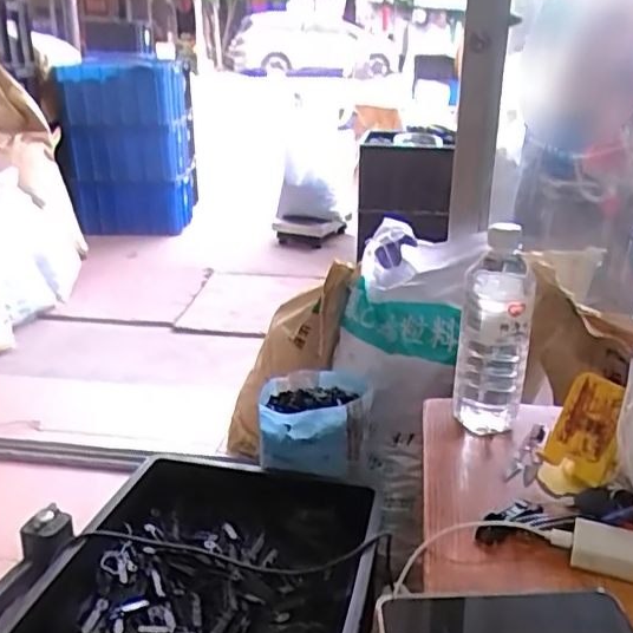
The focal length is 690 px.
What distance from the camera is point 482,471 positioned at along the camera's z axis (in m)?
0.650

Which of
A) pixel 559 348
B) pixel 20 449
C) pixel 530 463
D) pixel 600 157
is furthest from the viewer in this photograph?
pixel 600 157

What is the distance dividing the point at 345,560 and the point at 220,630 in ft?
0.650

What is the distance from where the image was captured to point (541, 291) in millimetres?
1204

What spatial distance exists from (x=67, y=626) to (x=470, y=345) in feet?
2.086

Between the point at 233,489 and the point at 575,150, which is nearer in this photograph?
the point at 233,489

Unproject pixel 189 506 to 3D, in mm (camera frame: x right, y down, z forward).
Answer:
(-210, 314, 1141)

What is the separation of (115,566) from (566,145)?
203.7cm

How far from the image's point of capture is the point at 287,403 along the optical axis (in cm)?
119.9

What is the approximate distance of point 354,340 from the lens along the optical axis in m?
1.357

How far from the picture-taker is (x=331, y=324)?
143.1 cm

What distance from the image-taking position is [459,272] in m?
1.216

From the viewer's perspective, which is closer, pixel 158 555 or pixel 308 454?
pixel 158 555

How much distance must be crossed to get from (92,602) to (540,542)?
675 mm

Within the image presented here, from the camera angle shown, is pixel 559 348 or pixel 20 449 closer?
pixel 559 348

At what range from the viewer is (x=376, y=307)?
1347 millimetres

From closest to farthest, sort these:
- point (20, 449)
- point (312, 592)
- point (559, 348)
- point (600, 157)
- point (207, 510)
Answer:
point (312, 592), point (207, 510), point (559, 348), point (20, 449), point (600, 157)

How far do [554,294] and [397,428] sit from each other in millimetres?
362

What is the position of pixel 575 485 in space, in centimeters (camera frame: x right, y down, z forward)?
(22.8, 14.9, 60.1)

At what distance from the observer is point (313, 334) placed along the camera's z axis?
142.0 centimetres

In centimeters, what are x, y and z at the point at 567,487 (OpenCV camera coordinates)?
(22.3, 15.2, 60.7)

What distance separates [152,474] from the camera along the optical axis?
1184 millimetres

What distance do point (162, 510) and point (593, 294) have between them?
151.1 centimetres
